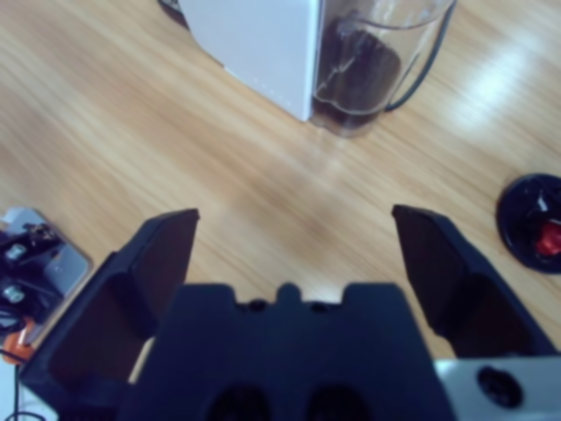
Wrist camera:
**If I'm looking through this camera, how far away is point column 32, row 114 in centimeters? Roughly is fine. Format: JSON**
{"answer_cm": 31}

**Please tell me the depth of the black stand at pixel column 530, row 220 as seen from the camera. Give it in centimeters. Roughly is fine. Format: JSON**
{"answer_cm": 27}

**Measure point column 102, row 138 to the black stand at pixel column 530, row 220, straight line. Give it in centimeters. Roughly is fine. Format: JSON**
{"answer_cm": 49}

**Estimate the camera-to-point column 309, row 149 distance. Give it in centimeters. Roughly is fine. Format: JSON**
{"answer_cm": 30}

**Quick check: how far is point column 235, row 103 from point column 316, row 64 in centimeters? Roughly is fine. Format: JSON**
{"answer_cm": 12}

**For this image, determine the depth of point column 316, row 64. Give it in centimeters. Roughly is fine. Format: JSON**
{"answer_cm": 22}

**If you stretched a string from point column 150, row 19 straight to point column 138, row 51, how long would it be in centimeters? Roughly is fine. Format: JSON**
{"answer_cm": 5}

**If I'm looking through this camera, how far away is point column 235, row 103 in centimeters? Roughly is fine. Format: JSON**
{"answer_cm": 31}

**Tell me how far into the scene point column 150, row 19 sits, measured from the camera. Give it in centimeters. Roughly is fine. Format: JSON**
{"answer_cm": 33}

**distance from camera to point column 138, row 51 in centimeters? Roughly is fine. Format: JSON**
{"answer_cm": 33}

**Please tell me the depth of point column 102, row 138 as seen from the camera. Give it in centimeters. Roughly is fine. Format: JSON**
{"answer_cm": 31}

